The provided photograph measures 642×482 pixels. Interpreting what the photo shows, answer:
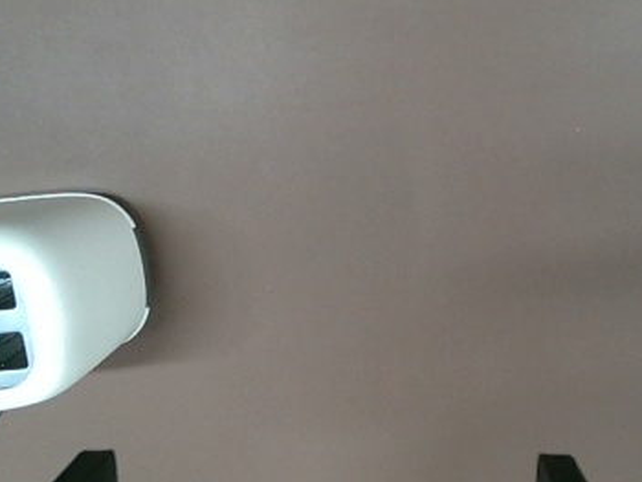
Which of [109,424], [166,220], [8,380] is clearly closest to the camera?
[8,380]

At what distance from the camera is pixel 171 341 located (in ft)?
2.105

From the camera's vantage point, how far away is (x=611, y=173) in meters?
0.576

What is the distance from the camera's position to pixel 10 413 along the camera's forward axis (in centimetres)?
67.0

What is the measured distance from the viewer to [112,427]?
66.3 cm

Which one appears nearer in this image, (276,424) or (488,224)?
(488,224)

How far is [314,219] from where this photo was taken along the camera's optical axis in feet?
1.995

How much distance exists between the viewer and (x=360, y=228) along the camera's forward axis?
1.988 ft

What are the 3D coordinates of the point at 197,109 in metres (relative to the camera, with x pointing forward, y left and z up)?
(0.600, 0.103, 0.111)

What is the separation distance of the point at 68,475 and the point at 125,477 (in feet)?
1.878

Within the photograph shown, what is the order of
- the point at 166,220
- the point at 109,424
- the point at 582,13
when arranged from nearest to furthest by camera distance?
the point at 582,13 → the point at 166,220 → the point at 109,424

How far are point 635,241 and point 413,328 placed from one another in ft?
0.667

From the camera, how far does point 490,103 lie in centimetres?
57.5

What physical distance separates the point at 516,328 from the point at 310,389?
0.189 m

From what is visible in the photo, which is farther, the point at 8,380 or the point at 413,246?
the point at 413,246

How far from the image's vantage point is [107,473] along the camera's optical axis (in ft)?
0.506

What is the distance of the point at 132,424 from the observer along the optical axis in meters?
0.660

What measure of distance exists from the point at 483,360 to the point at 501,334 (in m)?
0.028

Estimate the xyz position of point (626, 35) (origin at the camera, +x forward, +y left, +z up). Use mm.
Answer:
(555, -247, 167)

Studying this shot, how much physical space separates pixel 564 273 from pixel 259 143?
28.1cm

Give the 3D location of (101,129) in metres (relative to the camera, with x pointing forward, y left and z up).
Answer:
(0.611, 0.184, 0.095)

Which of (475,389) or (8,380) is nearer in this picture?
(8,380)

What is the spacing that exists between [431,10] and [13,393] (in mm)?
419
